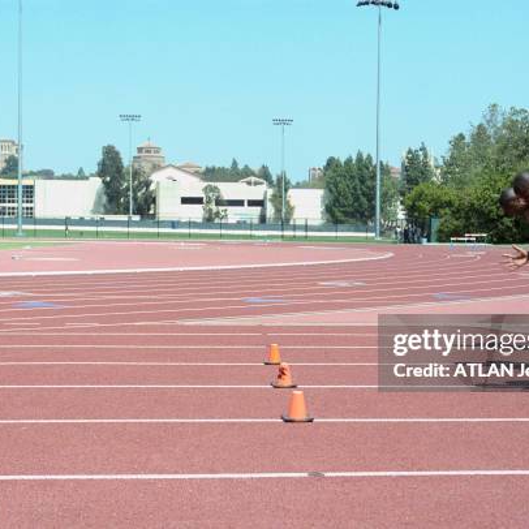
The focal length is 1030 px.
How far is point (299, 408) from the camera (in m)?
7.422
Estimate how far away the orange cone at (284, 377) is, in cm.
896.1
